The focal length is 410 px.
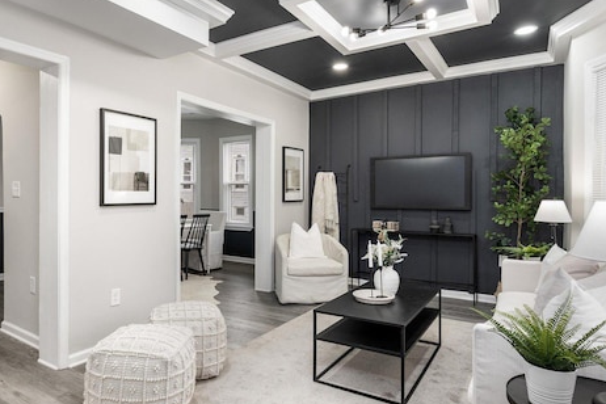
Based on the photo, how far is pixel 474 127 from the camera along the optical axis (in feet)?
17.2

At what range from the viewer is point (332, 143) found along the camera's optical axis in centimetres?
613

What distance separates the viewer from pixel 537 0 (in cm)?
340

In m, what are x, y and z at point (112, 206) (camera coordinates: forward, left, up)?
(3.19, 1.56, -0.04)

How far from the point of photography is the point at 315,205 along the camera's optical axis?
5.84 metres

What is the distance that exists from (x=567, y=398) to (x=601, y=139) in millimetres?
2853

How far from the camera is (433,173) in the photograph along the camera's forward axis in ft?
17.7

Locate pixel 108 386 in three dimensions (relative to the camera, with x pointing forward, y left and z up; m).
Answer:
(2.08, 1.03, -0.98)

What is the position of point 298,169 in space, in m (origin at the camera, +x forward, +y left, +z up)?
(5.97, 0.09, 0.47)

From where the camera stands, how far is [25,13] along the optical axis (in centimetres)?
261

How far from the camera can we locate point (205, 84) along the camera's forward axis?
13.7ft

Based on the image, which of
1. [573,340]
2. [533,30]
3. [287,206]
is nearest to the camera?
[573,340]

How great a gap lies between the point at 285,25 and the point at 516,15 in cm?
196

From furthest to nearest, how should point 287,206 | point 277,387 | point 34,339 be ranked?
point 287,206 > point 34,339 > point 277,387

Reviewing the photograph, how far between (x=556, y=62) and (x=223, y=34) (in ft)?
11.7

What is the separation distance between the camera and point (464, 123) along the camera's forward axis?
5288 millimetres

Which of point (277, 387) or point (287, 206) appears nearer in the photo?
point (277, 387)

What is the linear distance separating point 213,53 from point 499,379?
3639 mm

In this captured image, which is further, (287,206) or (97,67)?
(287,206)

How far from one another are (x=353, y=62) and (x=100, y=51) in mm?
2767

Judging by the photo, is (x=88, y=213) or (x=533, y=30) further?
(x=533, y=30)

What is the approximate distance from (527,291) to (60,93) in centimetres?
411

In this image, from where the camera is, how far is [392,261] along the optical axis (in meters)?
3.30
